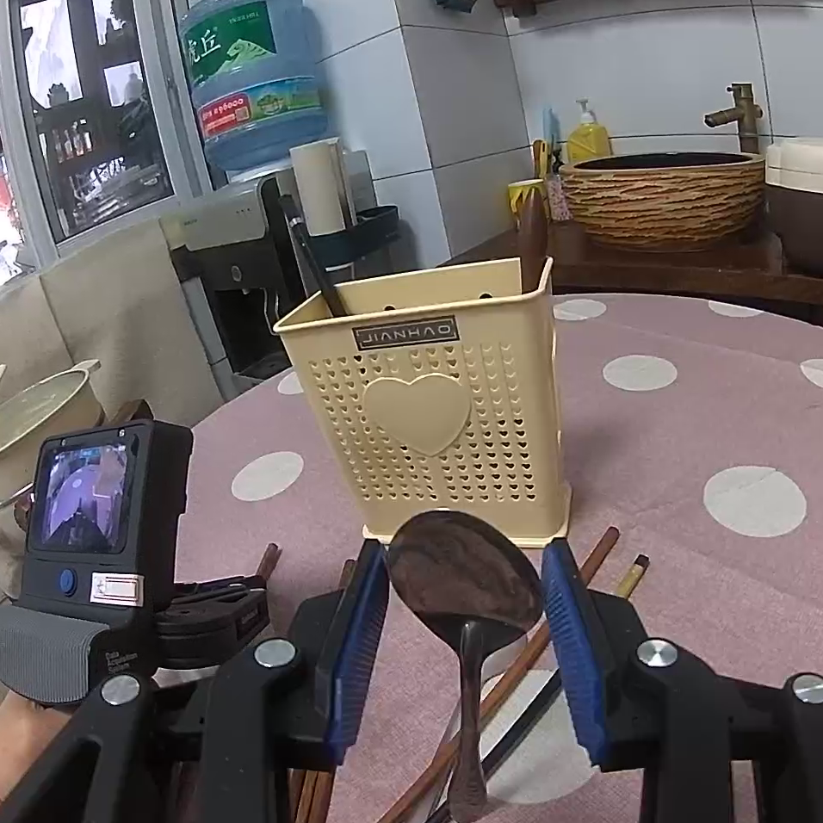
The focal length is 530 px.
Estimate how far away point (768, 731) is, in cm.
6.1
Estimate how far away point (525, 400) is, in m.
0.258
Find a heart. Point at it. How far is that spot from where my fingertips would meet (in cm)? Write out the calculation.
Where the fingertips would meet: pixel (468, 565), depth: about 12.9 cm
Heart: pixel (425, 411), depth: about 27.3 cm
Ahead = object depth - fingertip depth = 27.3 - 12.9 = 14.4 cm
Right of the fingertips: about -2.1 cm
Down from the fingertips: about -4.0 cm
Total distance = sqrt(ahead^2 + right^2 + down^2) = sqrt(14.4^2 + (-2.1)^2 + (-4.0)^2) = 15.1 cm
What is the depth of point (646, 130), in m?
1.022
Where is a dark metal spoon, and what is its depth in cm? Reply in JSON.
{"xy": [459, 575], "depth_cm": 12.5}
